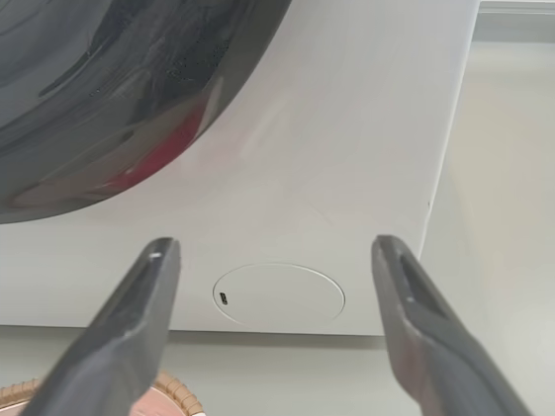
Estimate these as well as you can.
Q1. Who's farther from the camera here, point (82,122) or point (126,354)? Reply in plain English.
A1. Point (82,122) is the more distant one.

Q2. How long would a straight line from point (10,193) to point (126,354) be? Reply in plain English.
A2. ~10.8 inches

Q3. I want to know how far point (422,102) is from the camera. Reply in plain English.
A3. I'd say 11.4 inches.

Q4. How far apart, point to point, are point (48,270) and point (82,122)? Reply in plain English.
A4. Around 8.0 inches.

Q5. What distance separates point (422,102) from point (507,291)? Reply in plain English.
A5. Approximately 13.0 inches.

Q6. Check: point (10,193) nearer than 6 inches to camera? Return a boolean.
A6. false

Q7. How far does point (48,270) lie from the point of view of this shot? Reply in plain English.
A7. Depth: 16.8 inches.

